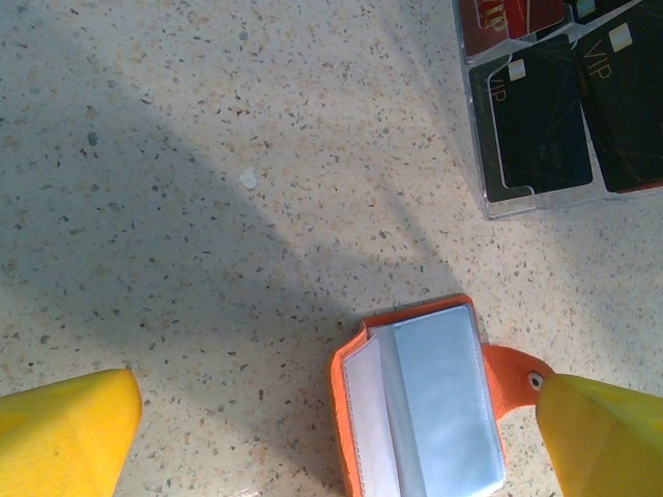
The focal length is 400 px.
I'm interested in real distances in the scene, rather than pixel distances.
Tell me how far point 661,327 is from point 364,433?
0.893 feet

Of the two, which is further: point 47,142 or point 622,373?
point 622,373

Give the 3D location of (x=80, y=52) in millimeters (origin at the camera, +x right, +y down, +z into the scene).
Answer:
(-101, -79, 161)

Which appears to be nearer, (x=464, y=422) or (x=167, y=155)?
(x=167, y=155)

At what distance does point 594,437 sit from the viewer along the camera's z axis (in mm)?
76

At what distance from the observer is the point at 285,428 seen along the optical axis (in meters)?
0.174

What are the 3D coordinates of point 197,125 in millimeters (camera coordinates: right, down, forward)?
(-59, -54, 177)

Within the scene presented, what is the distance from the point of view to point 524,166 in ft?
0.747

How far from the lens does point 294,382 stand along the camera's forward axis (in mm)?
179

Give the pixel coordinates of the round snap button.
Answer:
(535, 381)

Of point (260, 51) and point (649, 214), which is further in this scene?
point (649, 214)

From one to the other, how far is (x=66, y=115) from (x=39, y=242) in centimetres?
5.1

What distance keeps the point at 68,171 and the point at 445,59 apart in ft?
0.701

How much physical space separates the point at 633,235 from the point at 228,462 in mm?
323

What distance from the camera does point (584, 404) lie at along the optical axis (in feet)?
0.256

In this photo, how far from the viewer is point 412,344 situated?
0.195 meters

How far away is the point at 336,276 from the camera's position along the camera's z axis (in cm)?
19.5

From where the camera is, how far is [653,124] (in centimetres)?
19.0
